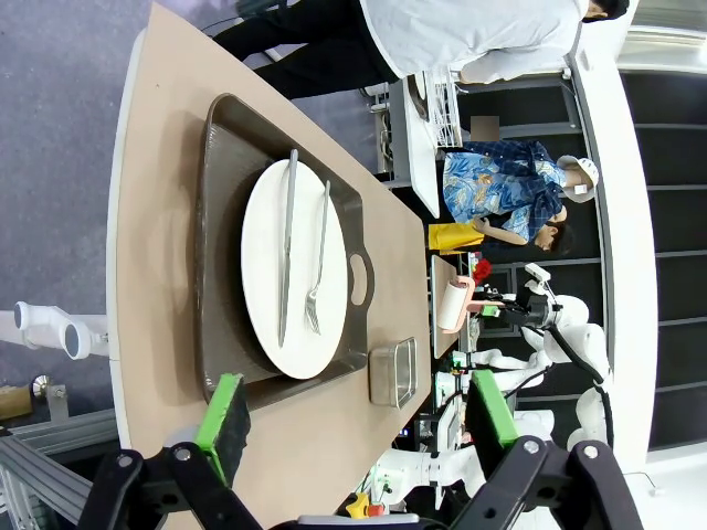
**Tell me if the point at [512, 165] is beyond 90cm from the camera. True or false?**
True

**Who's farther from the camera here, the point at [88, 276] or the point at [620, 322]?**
The point at [620, 322]

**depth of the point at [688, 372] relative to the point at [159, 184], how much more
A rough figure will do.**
Approximately 307cm

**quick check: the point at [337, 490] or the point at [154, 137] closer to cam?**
The point at [154, 137]

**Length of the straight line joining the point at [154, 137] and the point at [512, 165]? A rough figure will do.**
Approximately 198cm

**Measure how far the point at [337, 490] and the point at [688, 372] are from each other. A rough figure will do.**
Approximately 489cm

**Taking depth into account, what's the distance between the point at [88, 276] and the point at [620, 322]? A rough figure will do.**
Approximately 467cm

